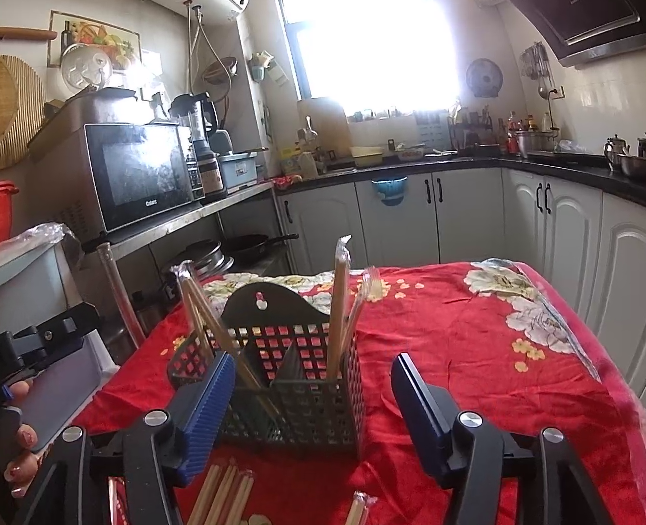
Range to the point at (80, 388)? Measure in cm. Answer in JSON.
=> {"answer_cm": 41.6}
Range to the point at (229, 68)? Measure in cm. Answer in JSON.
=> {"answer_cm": 150.4}
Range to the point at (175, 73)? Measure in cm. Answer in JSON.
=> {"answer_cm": 132.0}
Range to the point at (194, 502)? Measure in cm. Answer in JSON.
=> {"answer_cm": 20.5}
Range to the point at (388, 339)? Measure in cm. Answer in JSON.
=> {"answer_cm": 41.2}
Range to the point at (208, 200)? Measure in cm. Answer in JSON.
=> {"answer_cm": 101.5}
